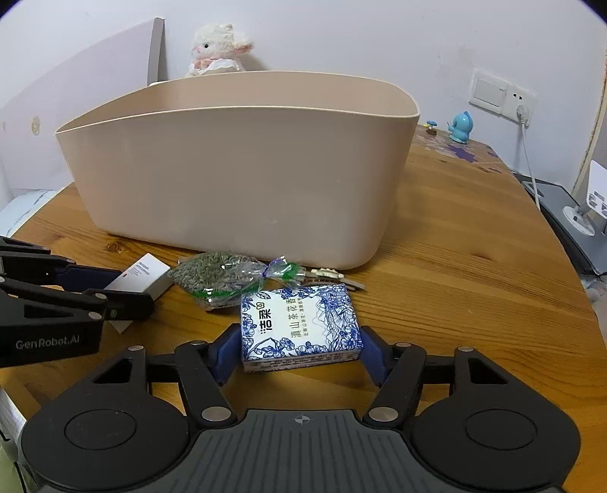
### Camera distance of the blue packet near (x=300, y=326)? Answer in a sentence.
From the viewpoint of this photo, the blue packet near (x=300, y=326) is 13.4 cm away.

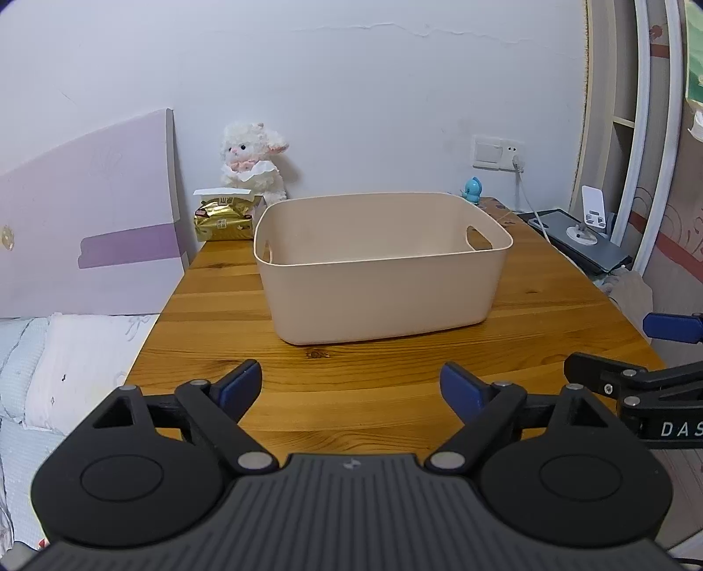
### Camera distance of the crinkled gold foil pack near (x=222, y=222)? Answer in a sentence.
From the viewpoint of this photo, the crinkled gold foil pack near (x=222, y=222) is 60.9 cm away.

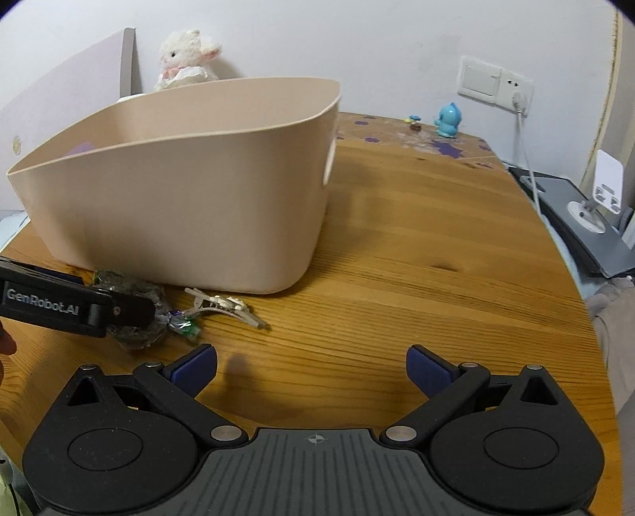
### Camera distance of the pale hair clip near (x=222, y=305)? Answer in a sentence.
From the viewpoint of this photo, the pale hair clip near (x=222, y=305) is 18.5 cm away.

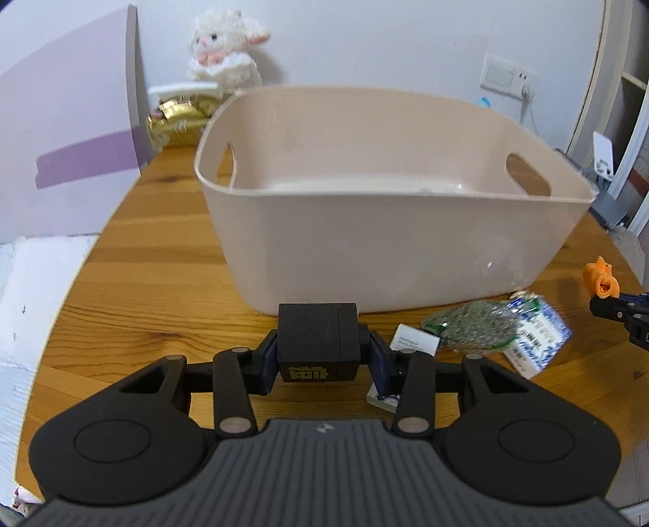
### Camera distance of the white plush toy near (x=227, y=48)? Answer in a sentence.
From the viewpoint of this photo, the white plush toy near (x=227, y=48) is 41.3 cm away.

